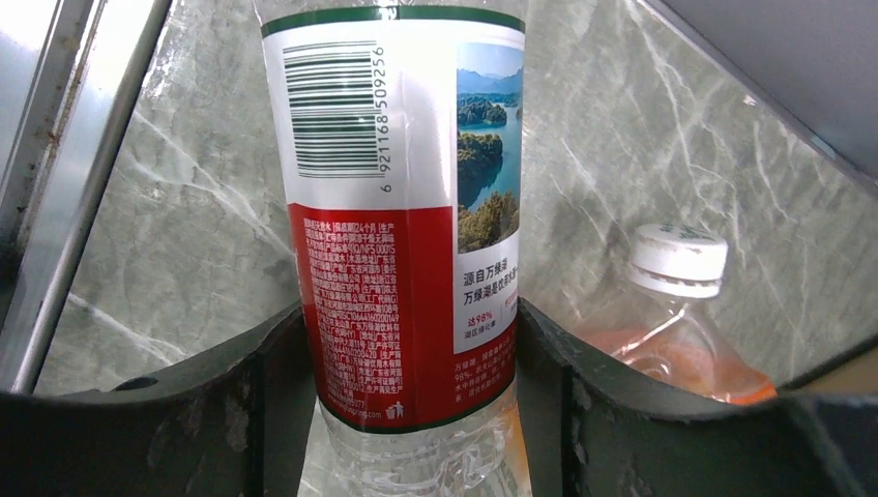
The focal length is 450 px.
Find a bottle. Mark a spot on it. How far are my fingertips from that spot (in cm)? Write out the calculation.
Where the fingertips would meet: pixel (419, 304), depth ≈ 14.9 cm
Bottle: pixel (394, 72), depth ≈ 8.3 cm
Forward = object depth − fingertip depth = 8.3 − 14.9 = -6.6 cm
Right of the fingertips ≈ -0.2 cm
Down from the fingertips ≈ -5.0 cm
Distance = √(forward² + right² + down²) = √((-6.6)² + (-0.2)² + (-5.0)²) = 8.3 cm
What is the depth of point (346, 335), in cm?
10.1
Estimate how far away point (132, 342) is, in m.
0.150
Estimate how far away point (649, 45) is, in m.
0.165
